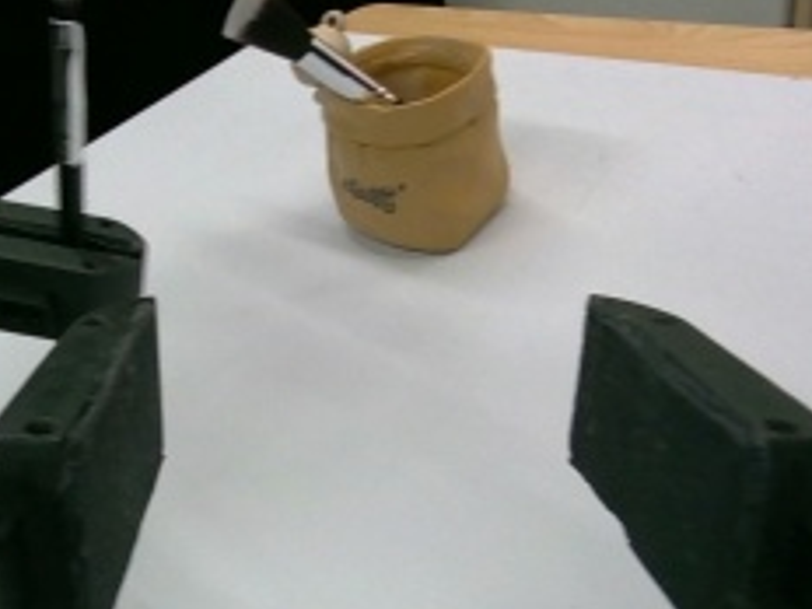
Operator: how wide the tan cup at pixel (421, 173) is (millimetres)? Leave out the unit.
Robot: 76
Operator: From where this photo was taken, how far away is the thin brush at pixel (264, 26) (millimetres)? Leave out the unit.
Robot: 292
